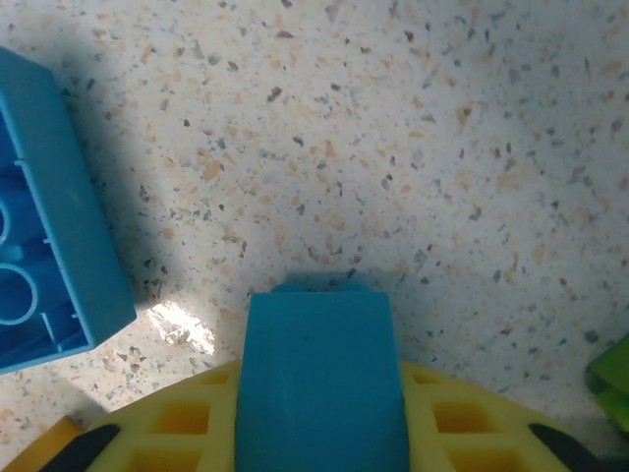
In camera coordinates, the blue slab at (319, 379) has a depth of eight centimetres.
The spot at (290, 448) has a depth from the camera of seven centimetres.
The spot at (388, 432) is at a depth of seven centimetres.
